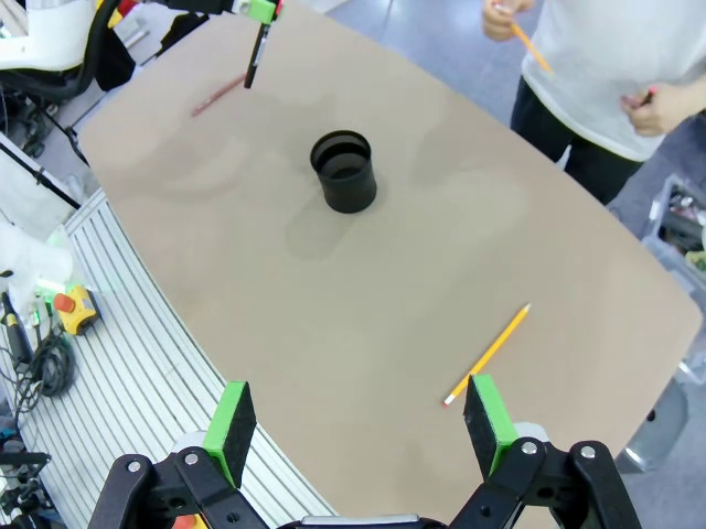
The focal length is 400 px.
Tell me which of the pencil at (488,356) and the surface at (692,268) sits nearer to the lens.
the pencil at (488,356)
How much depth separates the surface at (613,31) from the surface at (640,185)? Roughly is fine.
1091 millimeters
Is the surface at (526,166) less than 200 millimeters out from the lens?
no
